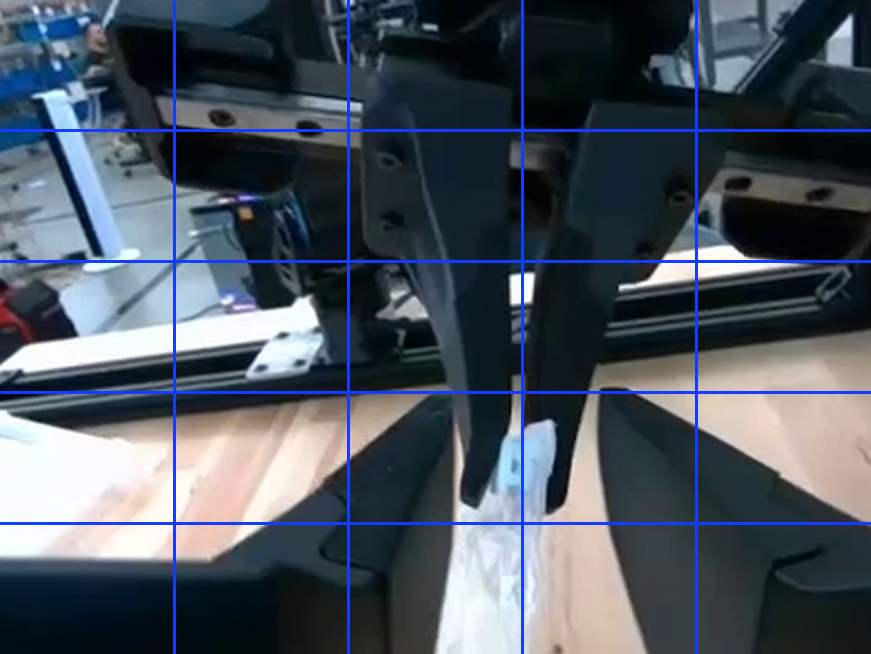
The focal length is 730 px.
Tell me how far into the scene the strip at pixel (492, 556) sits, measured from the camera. approx. 127 millimetres
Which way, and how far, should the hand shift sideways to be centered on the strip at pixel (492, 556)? 5 millimetres left
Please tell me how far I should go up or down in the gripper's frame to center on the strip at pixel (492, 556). 31 millimetres down
